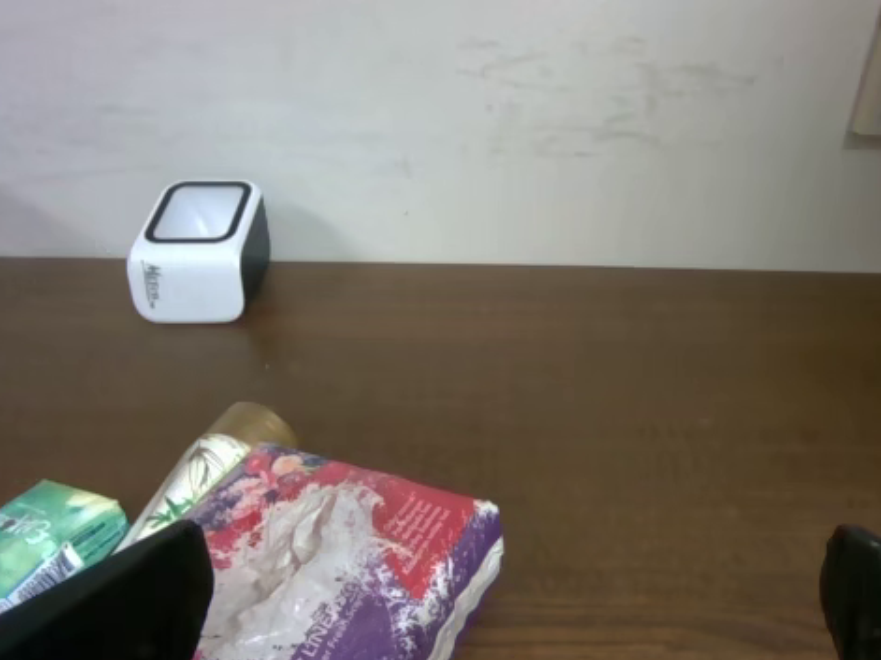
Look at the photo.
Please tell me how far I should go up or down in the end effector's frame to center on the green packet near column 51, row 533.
down by 4.9 inches

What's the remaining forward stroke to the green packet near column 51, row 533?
5.3 inches

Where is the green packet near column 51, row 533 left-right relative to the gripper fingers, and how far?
left by 8.2 inches

